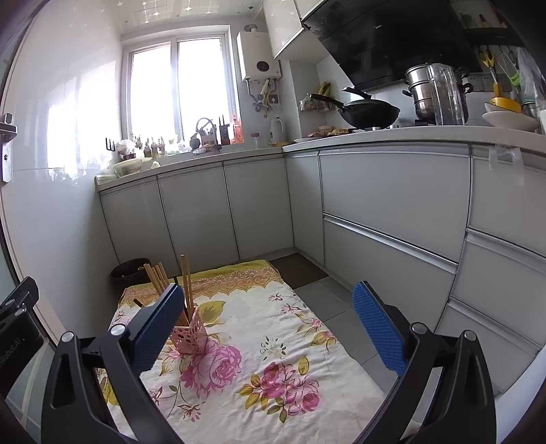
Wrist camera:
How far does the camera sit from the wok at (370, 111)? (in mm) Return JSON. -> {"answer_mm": 798}
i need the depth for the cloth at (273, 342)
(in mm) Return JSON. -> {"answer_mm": 446}
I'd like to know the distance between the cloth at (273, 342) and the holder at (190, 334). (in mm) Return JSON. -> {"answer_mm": 193}
